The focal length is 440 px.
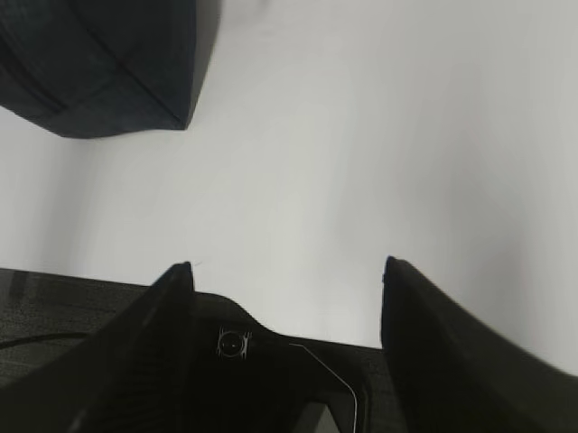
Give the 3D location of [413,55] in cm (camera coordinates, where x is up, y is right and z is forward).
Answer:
(12.1, 10.2, 37.4)

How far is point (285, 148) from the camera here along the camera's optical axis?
14.85 inches

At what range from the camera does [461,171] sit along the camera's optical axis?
0.347 m

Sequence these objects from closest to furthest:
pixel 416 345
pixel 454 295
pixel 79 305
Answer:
pixel 416 345, pixel 454 295, pixel 79 305

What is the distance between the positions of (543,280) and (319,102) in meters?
0.220

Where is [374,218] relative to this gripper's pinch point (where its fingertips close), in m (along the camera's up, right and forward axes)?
(0.011, 0.067, 0.230)

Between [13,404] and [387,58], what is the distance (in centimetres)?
36.9

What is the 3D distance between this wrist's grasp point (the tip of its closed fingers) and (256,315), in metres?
0.242

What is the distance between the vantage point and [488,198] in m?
0.339

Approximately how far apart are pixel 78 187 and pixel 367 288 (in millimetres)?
270

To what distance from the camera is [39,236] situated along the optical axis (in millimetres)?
398

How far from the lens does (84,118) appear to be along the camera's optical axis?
35.6 cm

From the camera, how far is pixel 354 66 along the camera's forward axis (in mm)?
381

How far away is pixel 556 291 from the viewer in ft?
1.044

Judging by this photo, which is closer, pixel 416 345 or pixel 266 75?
pixel 416 345

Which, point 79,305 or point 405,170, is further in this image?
point 79,305

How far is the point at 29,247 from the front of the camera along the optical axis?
0.397m

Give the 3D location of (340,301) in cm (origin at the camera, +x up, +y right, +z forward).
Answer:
(-7.9, 3.8, 34.2)

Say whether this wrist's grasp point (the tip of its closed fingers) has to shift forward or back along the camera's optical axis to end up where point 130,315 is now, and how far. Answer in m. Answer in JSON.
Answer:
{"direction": "back", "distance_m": 0.031}

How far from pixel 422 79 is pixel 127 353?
0.345 metres

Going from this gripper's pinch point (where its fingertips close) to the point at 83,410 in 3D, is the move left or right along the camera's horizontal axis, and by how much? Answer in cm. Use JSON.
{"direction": "left", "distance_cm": 2.7}

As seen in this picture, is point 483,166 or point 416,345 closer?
point 416,345

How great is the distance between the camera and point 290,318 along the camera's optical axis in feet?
1.134

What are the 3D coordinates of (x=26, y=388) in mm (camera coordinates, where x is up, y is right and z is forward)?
(-28, -40, 67)

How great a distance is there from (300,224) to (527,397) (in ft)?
0.982

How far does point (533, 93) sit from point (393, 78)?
0.353 feet

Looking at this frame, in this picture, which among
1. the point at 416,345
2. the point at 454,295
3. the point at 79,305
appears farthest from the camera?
the point at 79,305
